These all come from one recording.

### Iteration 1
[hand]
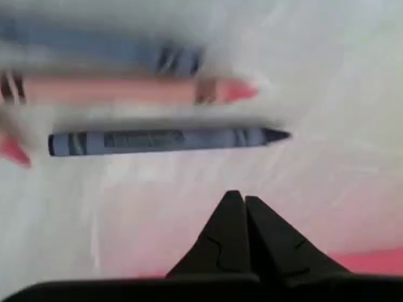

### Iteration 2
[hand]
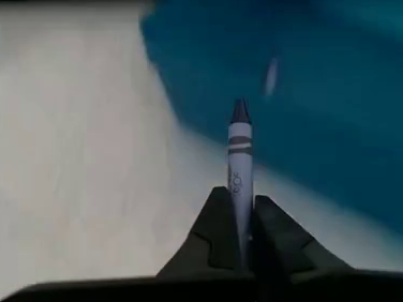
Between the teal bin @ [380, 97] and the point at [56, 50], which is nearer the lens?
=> teal bin @ [380, 97]
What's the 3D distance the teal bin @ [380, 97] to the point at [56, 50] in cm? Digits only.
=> 26.2
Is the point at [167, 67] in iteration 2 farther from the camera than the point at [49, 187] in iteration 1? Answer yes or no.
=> yes
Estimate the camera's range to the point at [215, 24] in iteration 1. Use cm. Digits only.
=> 9.9
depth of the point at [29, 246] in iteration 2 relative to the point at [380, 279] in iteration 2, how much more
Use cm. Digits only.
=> 15.1
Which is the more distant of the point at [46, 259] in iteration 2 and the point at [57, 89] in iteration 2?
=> point at [57, 89] in iteration 2
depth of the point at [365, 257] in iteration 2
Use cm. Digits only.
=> 17.7
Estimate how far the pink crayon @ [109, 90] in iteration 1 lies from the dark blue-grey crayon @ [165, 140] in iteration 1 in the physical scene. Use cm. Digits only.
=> 2.5
